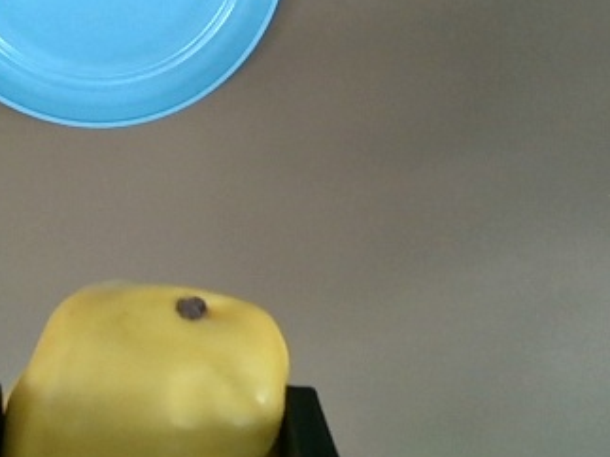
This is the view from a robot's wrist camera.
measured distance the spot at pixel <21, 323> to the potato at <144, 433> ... 38.3 centimeters
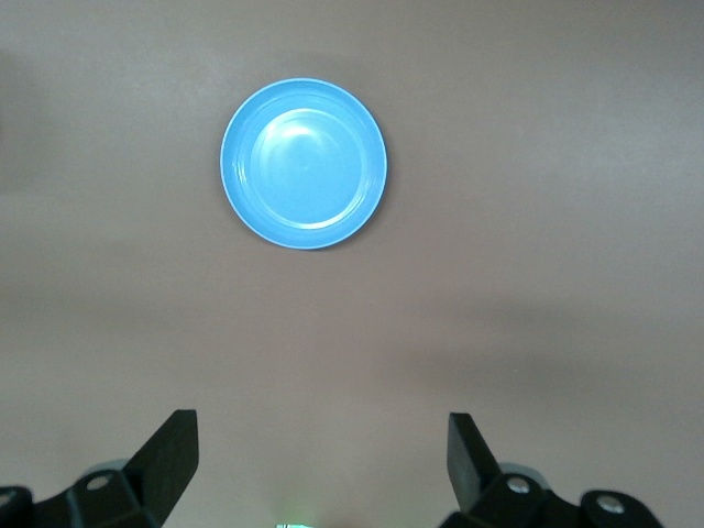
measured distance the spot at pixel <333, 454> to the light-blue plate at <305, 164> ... 40.3 centimeters
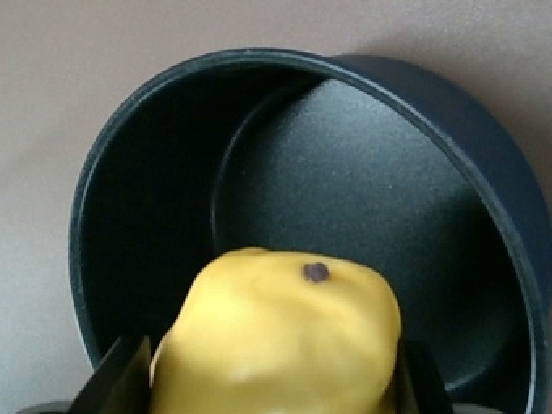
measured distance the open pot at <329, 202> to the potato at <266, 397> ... 13.1 centimeters
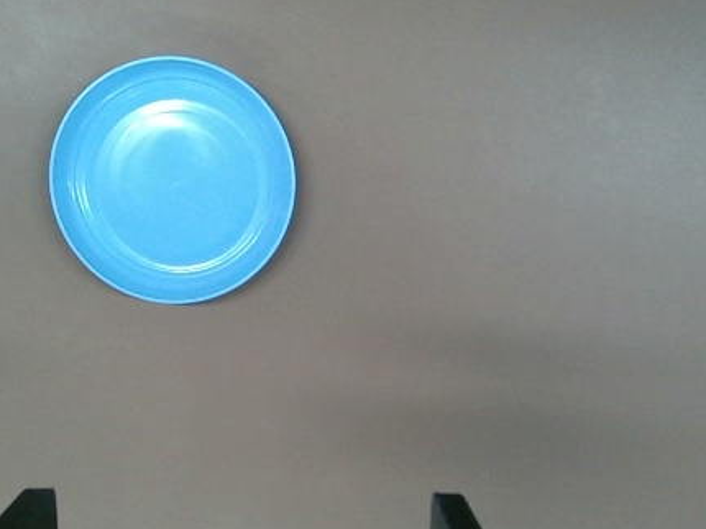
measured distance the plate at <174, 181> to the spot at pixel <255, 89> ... 10.1 centimeters
